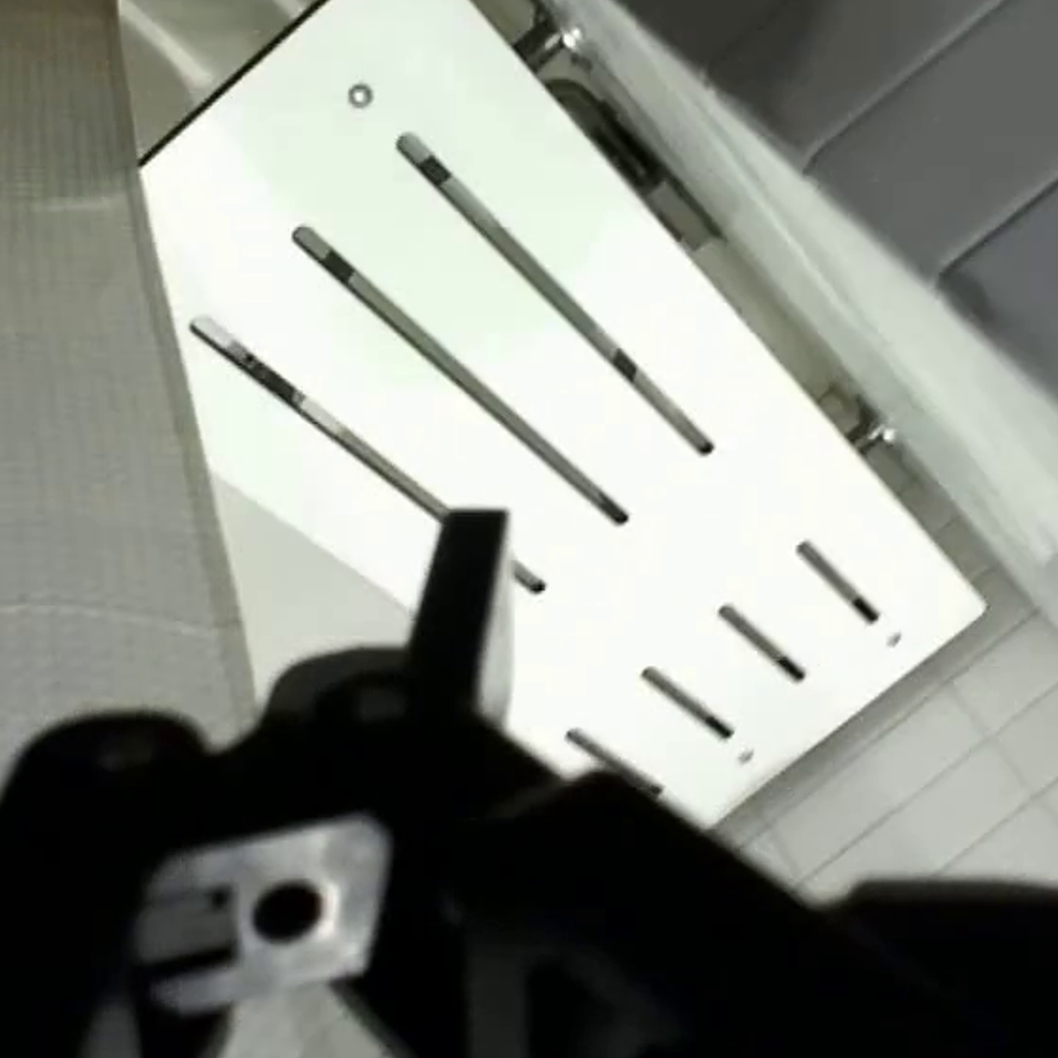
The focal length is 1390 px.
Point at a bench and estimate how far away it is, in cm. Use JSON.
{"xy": [561, 379], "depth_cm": 102.6}
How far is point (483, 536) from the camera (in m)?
0.15
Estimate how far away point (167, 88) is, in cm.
125.6
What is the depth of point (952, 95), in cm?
40.5
